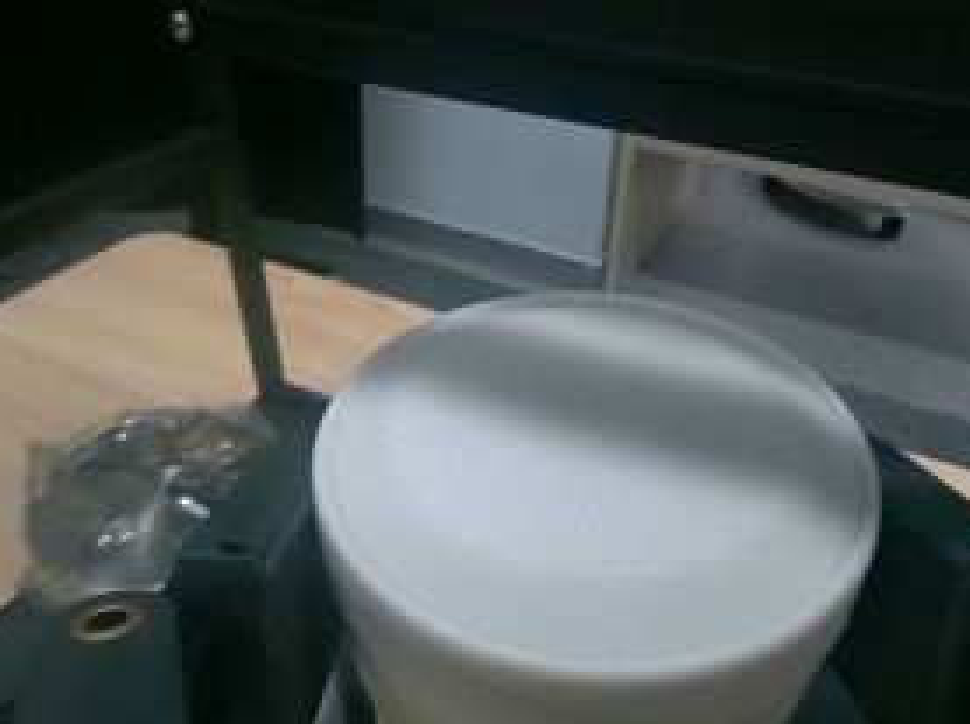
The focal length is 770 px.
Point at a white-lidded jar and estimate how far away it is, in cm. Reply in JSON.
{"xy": [600, 487], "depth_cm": 7.6}
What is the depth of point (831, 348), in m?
1.651
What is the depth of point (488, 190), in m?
1.774
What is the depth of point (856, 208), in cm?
214.8
